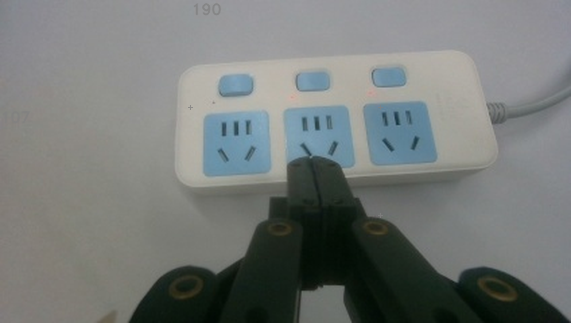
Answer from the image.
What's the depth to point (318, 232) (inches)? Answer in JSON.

{"result_in": 3.2}

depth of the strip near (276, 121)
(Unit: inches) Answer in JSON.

{"result_in": 6.1}

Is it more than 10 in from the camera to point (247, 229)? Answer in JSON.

{"result": false}

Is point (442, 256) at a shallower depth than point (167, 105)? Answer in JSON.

{"result": true}

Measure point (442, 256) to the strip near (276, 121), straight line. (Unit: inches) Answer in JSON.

{"result_in": 4.7}

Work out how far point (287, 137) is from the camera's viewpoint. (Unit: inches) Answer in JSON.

{"result_in": 5.9}

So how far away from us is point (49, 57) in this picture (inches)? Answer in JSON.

{"result_in": 7.8}

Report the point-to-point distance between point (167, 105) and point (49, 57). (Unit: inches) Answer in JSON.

{"result_in": 3.7}

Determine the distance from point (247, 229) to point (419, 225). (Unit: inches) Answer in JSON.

{"result_in": 3.9}

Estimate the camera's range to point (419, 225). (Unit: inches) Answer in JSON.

{"result_in": 6.6}

